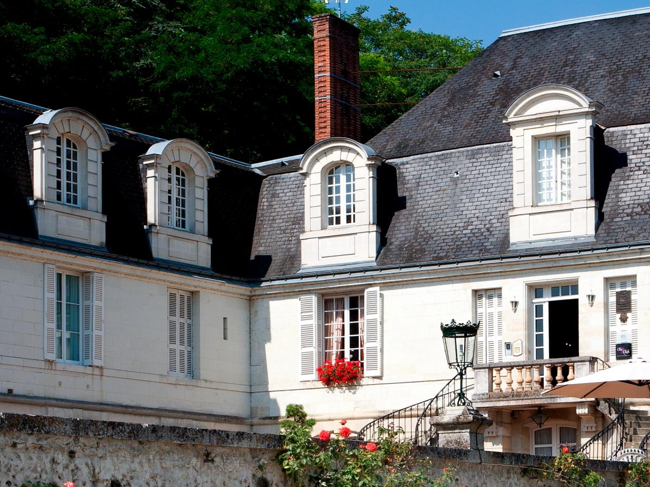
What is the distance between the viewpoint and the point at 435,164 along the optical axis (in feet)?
92.0

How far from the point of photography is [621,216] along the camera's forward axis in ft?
85.6

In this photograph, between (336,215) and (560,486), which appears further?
(336,215)

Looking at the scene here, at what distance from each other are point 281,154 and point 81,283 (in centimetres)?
1216

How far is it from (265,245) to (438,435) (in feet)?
17.5

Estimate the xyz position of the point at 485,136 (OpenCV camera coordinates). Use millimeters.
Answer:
(2801, -1871, 28218)

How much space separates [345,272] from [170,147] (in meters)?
3.65

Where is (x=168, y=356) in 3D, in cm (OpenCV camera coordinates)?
(-253, 183, 2631)

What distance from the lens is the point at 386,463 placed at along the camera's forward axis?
15443mm

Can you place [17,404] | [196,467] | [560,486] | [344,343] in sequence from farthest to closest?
[344,343] → [17,404] → [560,486] → [196,467]

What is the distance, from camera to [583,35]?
30.1m

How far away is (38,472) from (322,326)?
619 inches

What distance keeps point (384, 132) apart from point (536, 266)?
506 cm

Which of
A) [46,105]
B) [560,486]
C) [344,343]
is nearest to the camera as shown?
[560,486]

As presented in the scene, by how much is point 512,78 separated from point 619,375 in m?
9.30

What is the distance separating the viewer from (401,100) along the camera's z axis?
4403cm

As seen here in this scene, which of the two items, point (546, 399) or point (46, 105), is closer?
point (546, 399)

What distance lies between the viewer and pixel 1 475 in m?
12.1

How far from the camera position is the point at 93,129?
25199 millimetres

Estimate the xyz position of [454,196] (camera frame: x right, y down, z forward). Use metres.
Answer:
(2.21, -0.80, 27.61)

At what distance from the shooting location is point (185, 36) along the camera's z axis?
36.2 m

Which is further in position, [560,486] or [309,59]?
[309,59]

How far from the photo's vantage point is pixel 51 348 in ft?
78.8
